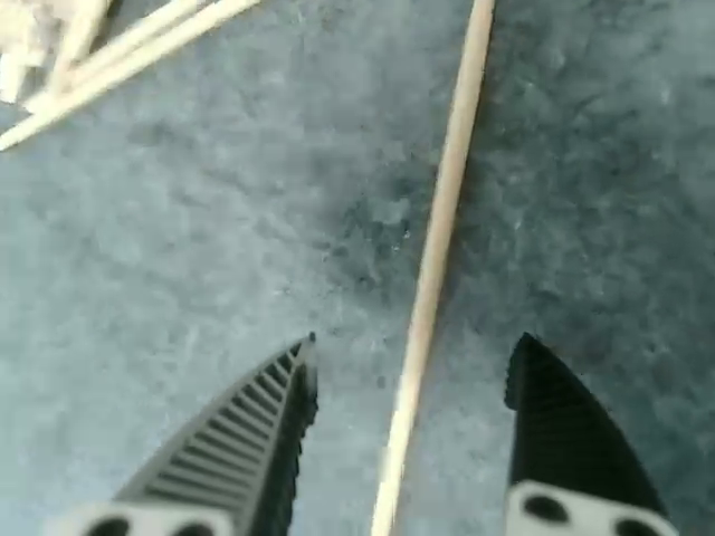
Prompt: Tell me the distance from the viewpoint to the surface at [393, 76]. Answer in inches.
Response: Somewhere near 5.5 in.

Prompt: Of the two, the surface at [20, 319] and the surface at [167, 236], which is closest to the camera?
Response: Should be the surface at [167, 236].

Prompt: Determine whether the surface at [141, 76] or the surface at [70, 350] is closer to the camera.
Response: The closer one is the surface at [141, 76].

Prompt: Give the depth of the surface at [136, 41] relative to the camera. Answer in inches.
Response: It's about 6.8 in away.

